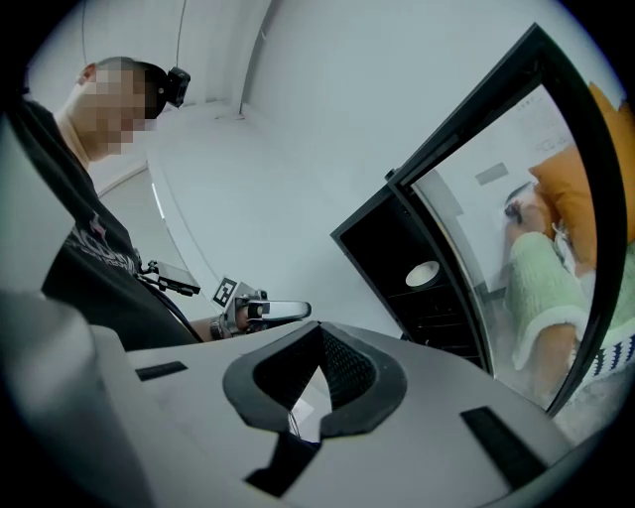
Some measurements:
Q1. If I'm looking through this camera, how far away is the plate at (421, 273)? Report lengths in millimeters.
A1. 533 millimeters

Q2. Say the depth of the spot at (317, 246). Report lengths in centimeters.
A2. 101.7 centimeters

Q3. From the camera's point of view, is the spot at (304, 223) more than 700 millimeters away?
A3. Yes

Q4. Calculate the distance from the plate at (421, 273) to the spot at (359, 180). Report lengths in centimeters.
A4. 71.9 centimeters

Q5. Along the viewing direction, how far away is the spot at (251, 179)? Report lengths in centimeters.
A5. 99.9 centimeters

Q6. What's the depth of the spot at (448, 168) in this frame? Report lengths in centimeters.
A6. 19.6 centimeters

